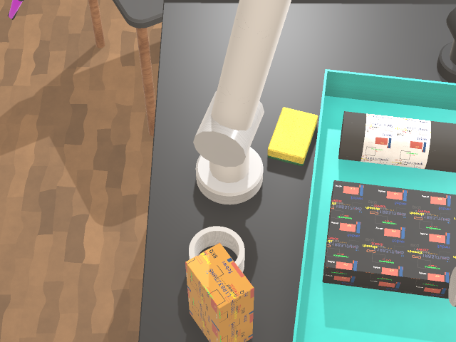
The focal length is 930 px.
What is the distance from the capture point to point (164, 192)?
5.532 feet

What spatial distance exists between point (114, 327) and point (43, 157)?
56.8 centimetres

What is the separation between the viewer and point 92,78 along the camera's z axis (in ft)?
9.016

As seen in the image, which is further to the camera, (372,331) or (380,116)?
(380,116)

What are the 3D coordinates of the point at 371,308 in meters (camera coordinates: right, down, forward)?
(0.239, 0.229, 1.545)

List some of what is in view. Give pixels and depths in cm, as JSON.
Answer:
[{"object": "box", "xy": [219, 296], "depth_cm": 137.0}]

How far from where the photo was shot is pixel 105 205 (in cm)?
248.8

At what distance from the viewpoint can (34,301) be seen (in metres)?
2.325

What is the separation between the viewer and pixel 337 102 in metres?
1.800

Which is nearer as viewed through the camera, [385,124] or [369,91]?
[385,124]

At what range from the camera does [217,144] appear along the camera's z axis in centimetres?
154.2

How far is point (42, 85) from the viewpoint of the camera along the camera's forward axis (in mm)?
2732

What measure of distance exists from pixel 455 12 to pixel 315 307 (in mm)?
633

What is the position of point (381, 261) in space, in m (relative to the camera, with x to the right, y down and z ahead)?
(0.253, 0.148, 1.532)

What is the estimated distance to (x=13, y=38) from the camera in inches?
111.91

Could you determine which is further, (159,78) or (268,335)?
(159,78)

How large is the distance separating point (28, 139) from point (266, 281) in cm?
124.4

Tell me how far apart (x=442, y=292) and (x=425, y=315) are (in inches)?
1.86
